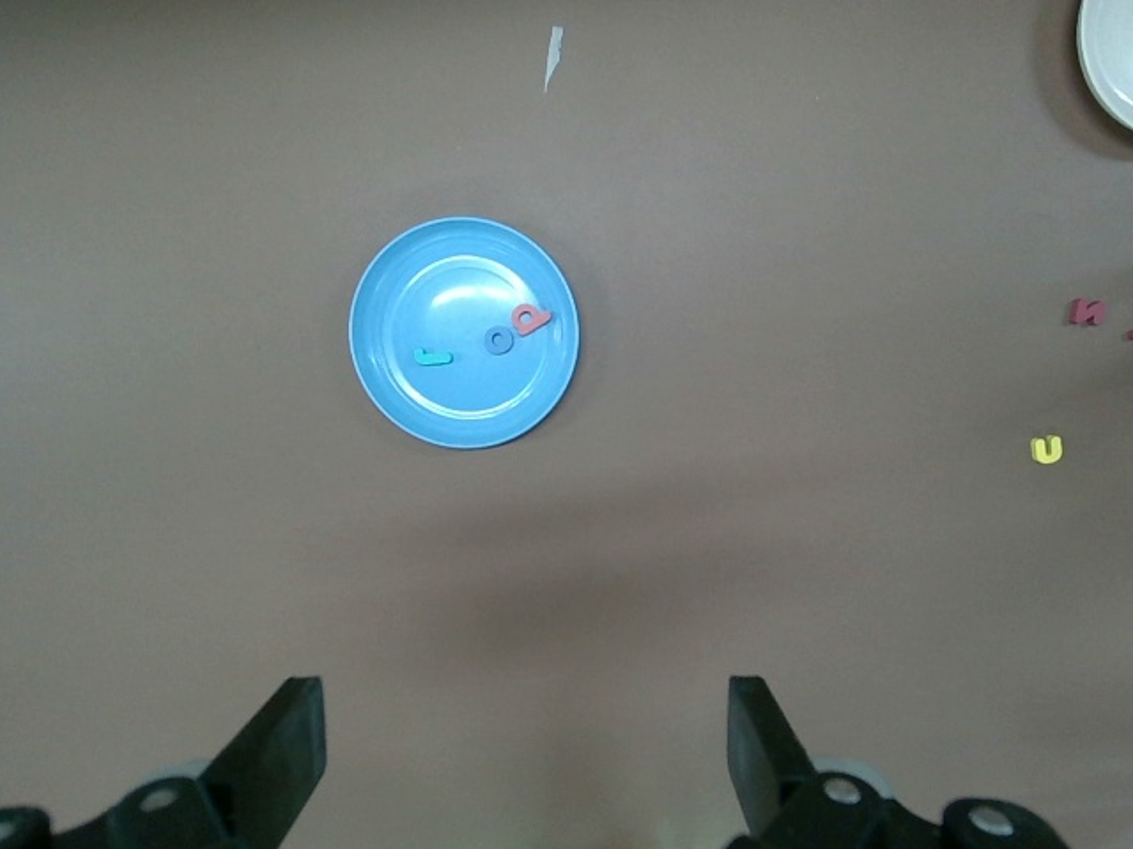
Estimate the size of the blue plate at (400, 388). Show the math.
True span: about 19.8 cm
Edges: (464, 218), (464, 448)
Span in the image = 448 - 218 = 230 px
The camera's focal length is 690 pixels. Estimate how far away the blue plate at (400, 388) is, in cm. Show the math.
Distance from the camera = focal length * true span / span in the image = 690 * 19.8 / 230 = 59.4 cm
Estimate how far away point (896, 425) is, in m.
0.624
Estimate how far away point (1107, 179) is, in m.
0.596
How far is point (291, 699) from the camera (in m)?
0.137
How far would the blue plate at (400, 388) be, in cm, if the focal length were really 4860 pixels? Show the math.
Distance from the camera = focal length * true span / span in the image = 4860 * 19.8 / 230 = 418.4 cm
